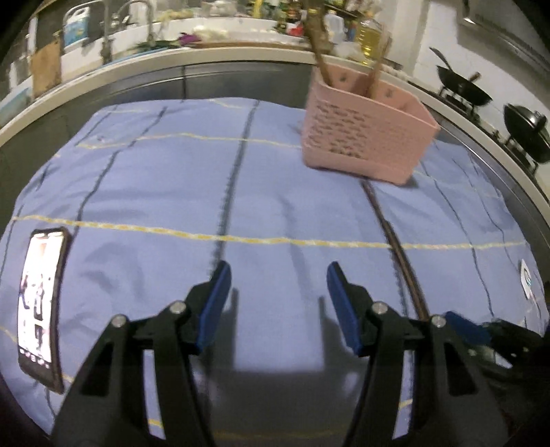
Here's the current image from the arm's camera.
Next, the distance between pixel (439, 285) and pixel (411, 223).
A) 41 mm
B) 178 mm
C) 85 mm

C

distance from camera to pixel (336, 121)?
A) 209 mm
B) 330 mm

A

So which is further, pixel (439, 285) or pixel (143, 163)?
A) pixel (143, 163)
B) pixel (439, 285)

A

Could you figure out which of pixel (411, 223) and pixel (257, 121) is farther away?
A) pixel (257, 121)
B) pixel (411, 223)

A

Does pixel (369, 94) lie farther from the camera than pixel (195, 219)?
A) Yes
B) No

A

